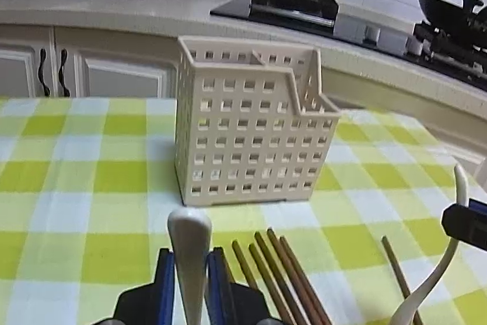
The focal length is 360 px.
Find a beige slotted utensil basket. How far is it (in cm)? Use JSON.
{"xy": [252, 127], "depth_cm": 30.5}
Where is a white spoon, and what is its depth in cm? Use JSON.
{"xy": [191, 255], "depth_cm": 12.9}
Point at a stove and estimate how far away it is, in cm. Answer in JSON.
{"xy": [310, 10], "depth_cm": 76.6}
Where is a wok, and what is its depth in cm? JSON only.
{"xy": [468, 19], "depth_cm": 59.5}
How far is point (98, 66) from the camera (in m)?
0.787
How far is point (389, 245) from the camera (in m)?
0.320
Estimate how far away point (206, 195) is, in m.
0.346
